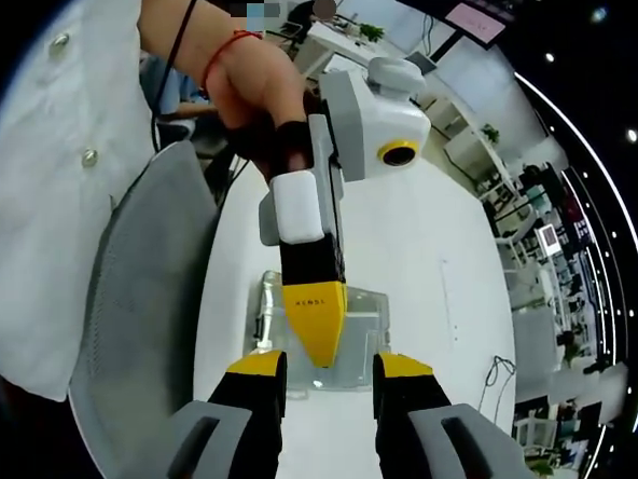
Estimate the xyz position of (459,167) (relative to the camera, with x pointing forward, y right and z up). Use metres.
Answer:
(3.390, 2.492, 1.328)

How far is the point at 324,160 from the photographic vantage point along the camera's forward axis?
109 millimetres

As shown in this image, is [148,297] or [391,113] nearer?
[391,113]

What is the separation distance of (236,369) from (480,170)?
15.095 ft

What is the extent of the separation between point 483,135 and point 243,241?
4.671 m

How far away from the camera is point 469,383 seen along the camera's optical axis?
1.461 ft

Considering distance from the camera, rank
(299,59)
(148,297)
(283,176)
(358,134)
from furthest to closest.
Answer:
1. (299,59)
2. (148,297)
3. (358,134)
4. (283,176)

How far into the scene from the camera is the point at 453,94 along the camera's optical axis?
3565mm

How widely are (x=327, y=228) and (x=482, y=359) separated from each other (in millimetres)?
761

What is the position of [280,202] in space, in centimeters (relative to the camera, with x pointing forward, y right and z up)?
(9.6, -1.6, 1.6)

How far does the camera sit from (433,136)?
3.604m

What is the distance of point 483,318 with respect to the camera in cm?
59.7

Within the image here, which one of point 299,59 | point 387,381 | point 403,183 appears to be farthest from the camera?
point 299,59

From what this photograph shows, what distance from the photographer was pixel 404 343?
1.349 ft

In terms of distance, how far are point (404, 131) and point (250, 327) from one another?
0.307m

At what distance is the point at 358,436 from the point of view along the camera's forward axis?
0.281 metres

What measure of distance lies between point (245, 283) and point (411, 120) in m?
0.306

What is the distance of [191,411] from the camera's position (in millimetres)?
47

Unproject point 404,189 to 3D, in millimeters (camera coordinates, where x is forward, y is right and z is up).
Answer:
(660, 263, 158)

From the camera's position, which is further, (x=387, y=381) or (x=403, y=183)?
(x=403, y=183)

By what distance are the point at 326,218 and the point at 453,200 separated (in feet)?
3.073

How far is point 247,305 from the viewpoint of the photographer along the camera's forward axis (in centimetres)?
31.7

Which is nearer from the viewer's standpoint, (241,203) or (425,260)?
(241,203)
